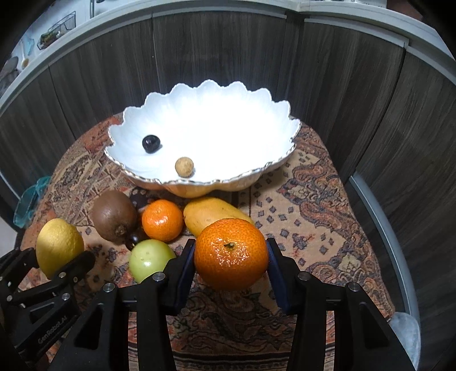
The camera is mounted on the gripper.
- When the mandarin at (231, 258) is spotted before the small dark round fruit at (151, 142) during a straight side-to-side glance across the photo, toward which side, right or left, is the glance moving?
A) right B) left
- B
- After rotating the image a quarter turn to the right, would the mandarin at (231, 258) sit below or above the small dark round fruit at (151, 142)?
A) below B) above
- A
